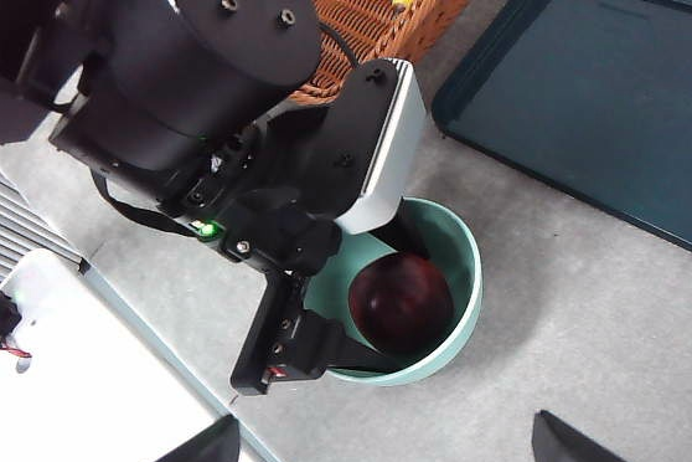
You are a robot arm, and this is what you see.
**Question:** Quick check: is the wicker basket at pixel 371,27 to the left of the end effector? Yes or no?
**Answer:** yes

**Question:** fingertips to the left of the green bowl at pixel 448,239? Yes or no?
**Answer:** yes

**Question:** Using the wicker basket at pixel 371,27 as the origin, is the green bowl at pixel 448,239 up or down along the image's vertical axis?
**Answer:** down

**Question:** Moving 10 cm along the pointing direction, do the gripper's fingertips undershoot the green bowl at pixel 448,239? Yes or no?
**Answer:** yes

